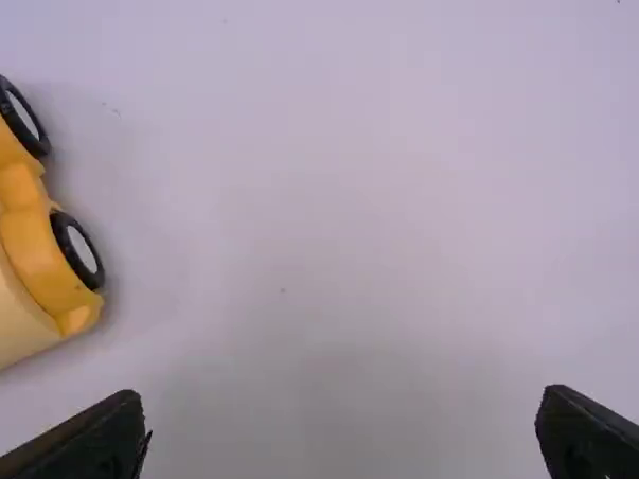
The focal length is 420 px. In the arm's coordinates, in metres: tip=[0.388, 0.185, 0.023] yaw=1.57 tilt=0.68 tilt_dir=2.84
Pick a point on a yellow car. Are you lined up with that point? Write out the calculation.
Yellow car: at (53, 275)
Spot straight below the gripper: (305, 385)
Offset right in the image ≈ -0.075 m
Offset up in the image ≈ 0.034 m
Image right, in the arm's axes = (cos(yaw), sin(yaw)) = (cos(1.57), sin(1.57)) = (0.001, 1.000)
Image up, in the arm's axes = (-sin(yaw), cos(yaw)) = (-1.000, 0.001)
Move = offset right × image right + offset up × image up = -0.075 × (0.001, 1.000) + 0.034 × (-1.000, 0.001) = (-0.034, -0.075) m
New position = tip + move = (0.388, 0.185) + (-0.034, -0.075) = (0.354, 0.110) m
Length of the move = √((-0.034)² + (-0.075)²) = 0.082 m
Lined up (within 0.02 m)? 0.082 ≥ 0.02, so no
